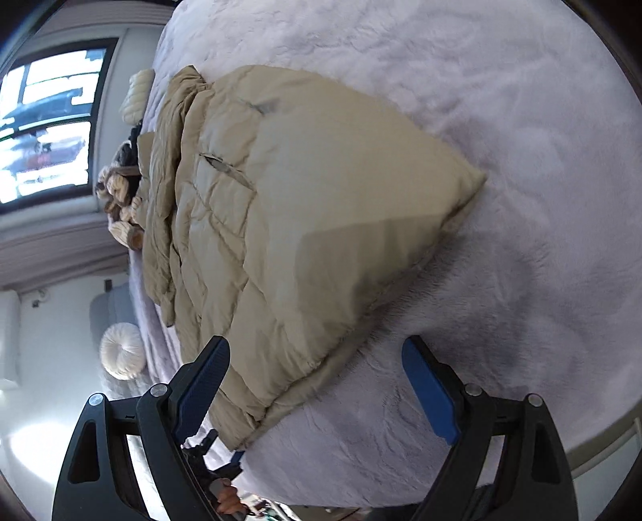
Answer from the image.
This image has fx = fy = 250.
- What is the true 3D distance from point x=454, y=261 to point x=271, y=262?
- 87 mm or so.
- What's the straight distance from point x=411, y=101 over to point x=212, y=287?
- Best guess: 189 mm.
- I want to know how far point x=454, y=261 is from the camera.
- Around 86 mm.
